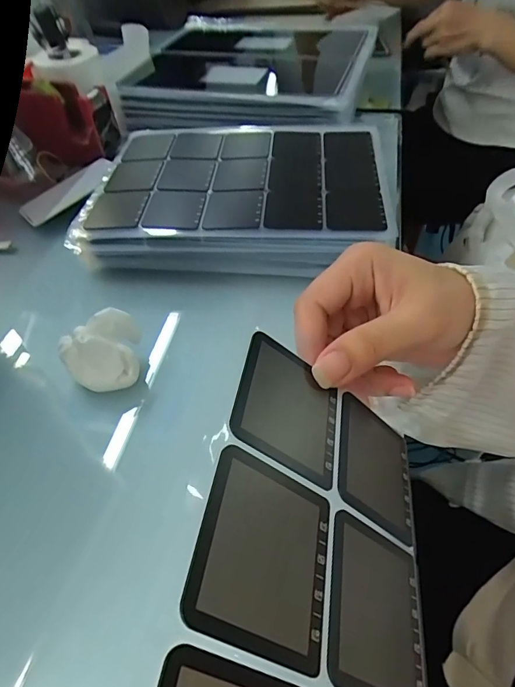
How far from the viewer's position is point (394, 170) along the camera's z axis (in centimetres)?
55.8

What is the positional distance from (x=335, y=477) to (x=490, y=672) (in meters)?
0.217

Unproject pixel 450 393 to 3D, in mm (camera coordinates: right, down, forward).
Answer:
(109, 29, 252)

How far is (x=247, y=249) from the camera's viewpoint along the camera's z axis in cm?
37.6

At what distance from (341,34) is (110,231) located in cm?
62.8

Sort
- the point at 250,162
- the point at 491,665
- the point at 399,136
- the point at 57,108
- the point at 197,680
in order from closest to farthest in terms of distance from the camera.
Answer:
1. the point at 197,680
2. the point at 491,665
3. the point at 250,162
4. the point at 57,108
5. the point at 399,136

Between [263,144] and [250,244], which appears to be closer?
[250,244]

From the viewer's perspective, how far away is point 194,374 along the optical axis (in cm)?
44.6

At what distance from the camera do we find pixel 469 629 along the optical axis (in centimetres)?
30.8

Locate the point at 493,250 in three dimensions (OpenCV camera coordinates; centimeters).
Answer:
(37.5, -14.8, 70.8)

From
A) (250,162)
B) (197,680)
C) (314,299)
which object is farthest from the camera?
(250,162)

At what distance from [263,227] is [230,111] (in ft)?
0.884

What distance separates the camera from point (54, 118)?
52.0 centimetres

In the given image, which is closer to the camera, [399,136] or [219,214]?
[219,214]

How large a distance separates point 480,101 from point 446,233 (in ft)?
1.588

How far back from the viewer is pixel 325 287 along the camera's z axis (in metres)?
0.222

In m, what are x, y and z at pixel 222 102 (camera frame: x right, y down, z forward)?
(-0.043, -0.298, 0.550)

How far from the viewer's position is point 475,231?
0.781 m

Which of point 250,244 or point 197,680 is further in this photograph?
point 250,244

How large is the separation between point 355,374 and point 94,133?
1.577ft

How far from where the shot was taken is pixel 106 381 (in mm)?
318

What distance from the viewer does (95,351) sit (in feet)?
1.019

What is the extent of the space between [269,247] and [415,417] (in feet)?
0.602
